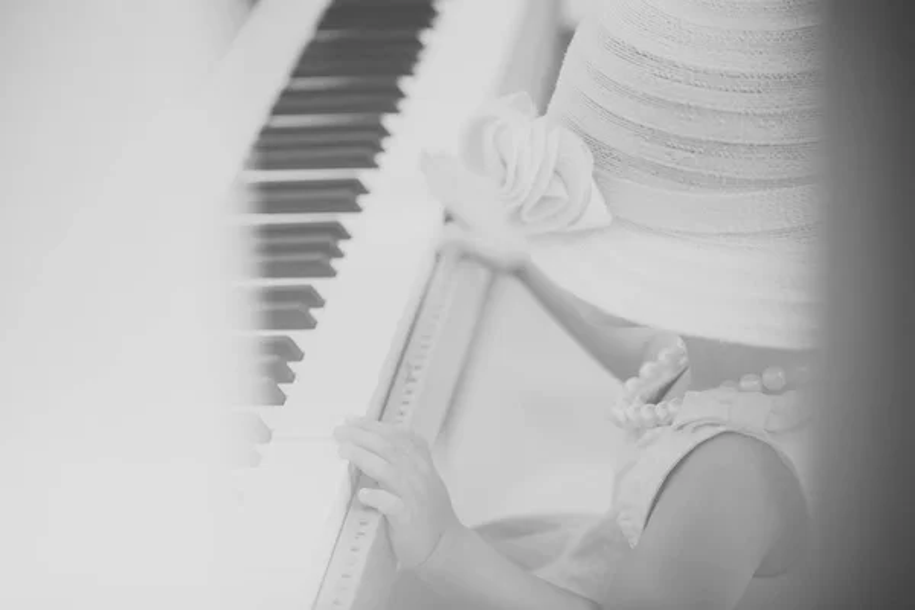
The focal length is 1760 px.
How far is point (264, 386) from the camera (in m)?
1.059
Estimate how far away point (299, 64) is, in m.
1.430
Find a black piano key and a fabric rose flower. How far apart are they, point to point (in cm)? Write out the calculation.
Black piano key: at (322, 134), depth ≈ 134.1 cm
Fabric rose flower: at (532, 166), depth ≈ 103.8 cm
Difference across the image ≈ 15.5 cm
Depth difference = 134.1 − 103.8 = 30.3 cm
Straight-line distance = √(difference across the image² + depth difference²) = √(15.5² + 30.3²) = 34.0 cm
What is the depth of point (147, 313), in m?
1.082
